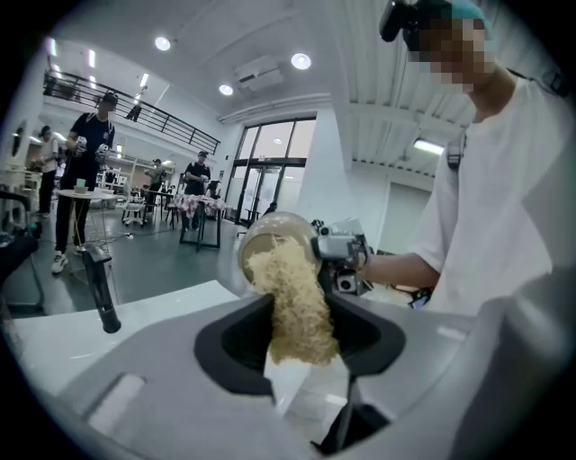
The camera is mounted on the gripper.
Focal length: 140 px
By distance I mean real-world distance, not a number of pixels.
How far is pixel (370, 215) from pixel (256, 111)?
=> 18.8ft.
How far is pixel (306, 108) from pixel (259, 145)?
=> 7.8ft.
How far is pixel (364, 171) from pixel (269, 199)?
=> 10.6ft.
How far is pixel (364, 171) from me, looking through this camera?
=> 11.0ft.
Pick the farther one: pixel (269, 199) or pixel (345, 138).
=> Pixel (269, 199).
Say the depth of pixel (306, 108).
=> 12.6ft.
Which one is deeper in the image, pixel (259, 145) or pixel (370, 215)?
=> Pixel (259, 145).
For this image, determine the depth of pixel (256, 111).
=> 14.4ft.
